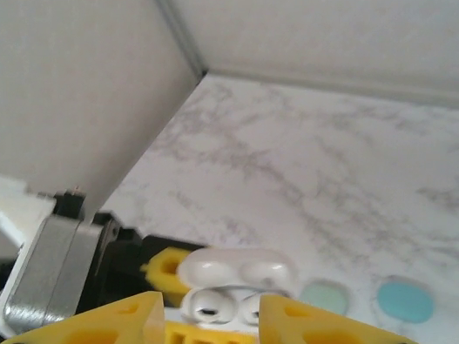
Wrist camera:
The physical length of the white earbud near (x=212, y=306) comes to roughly 2.3 centimeters.
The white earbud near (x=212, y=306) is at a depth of 17.1 centimeters.
